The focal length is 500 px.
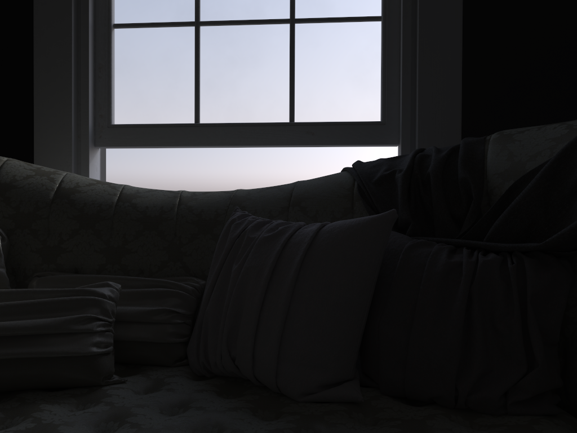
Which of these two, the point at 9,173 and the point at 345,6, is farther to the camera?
the point at 345,6

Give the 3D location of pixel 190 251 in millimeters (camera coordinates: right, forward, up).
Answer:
(-310, 1576, -80)

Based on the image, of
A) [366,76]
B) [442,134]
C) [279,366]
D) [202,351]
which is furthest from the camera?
[366,76]

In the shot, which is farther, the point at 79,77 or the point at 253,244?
the point at 79,77

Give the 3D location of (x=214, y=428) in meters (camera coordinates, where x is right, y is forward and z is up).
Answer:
(-0.15, 0.99, -0.40)

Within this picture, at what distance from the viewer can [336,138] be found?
2.17m

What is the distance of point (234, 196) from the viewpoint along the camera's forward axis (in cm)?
169

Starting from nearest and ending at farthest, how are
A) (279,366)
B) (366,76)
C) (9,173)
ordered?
(279,366), (9,173), (366,76)

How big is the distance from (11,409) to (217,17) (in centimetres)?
179

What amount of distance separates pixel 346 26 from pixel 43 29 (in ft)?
4.36

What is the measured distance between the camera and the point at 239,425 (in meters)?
0.98

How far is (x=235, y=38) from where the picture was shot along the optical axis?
2.23 metres

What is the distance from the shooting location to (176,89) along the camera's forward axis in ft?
7.41

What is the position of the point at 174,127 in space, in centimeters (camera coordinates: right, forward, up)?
(-51, 223, 44)

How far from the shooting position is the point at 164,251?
158 cm

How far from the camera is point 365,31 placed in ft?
7.17

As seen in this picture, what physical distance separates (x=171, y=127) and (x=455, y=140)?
1.23 meters

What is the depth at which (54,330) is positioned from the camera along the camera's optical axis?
3.83ft

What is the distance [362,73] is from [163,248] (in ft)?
3.92

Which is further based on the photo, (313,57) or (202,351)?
(313,57)

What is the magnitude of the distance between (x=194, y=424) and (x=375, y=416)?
379 mm

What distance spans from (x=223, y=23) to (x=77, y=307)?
1503 mm

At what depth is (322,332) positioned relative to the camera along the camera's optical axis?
1.13 metres
